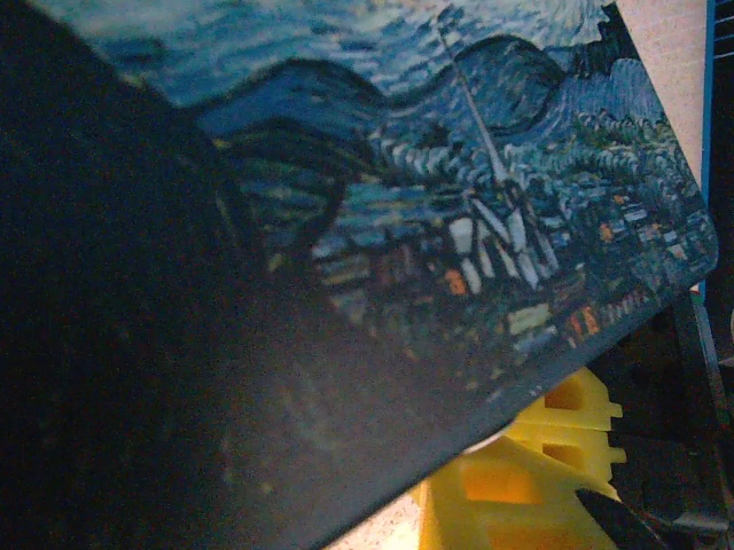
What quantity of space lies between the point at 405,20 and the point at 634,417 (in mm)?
109

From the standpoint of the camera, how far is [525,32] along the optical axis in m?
0.08

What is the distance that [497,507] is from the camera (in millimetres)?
58

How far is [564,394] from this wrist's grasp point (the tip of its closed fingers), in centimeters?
5.7

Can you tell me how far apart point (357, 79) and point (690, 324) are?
0.12m

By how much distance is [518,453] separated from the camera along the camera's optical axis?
0.235ft

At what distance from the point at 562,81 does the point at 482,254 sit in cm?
4.2

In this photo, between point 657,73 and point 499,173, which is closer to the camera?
point 499,173

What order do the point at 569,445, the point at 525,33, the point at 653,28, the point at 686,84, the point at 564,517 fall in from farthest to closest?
the point at 686,84 → the point at 653,28 → the point at 569,445 → the point at 525,33 → the point at 564,517

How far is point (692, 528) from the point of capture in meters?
0.10

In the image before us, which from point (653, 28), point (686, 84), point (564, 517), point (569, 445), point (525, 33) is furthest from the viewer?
point (686, 84)

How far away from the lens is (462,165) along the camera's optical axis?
6.5cm

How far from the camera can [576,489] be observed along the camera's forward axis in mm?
62

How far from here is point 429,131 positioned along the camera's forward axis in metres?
0.06

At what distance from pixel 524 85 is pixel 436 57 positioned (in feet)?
0.06

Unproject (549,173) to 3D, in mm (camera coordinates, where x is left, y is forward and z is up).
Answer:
(-30, 73, 17)

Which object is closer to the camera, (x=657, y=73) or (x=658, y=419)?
(x=658, y=419)

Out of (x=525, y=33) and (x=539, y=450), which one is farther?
(x=539, y=450)

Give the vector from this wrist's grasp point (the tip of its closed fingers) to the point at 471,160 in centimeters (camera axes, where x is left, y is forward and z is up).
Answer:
(-1.4, -2.7, 5.1)

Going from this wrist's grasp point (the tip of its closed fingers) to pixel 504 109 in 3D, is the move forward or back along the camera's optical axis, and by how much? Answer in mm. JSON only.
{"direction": "back", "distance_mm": 22}

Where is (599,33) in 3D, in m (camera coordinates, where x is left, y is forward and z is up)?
(-0.048, 0.090, 0.049)

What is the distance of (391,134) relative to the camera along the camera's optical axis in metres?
0.06

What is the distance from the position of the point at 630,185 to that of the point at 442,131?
4.3cm

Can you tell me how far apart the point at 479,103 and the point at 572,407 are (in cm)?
8.4

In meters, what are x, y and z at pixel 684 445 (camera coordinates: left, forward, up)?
(-0.080, 0.111, -0.043)

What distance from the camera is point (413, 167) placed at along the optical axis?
61mm
